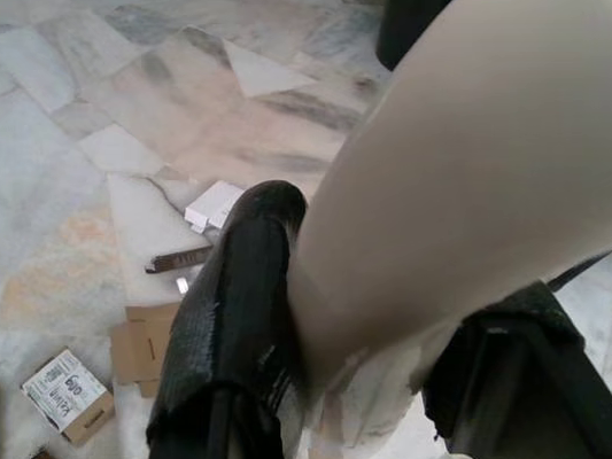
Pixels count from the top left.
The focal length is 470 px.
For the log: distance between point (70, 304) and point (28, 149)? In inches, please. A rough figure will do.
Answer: The distance from point (70, 304) to point (28, 149) is 15 in.
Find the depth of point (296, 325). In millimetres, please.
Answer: The z-distance from the camera to point (296, 325) is 77 mm.
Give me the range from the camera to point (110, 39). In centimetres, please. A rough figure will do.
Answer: The range from the camera to point (110, 39) is 116 cm.
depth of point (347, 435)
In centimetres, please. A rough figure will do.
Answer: The camera sees point (347, 435) at a depth of 9 cm.
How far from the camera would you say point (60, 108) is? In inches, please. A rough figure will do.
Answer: Looking through the camera, point (60, 108) is about 39 in away.
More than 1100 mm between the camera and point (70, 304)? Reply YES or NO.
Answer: NO
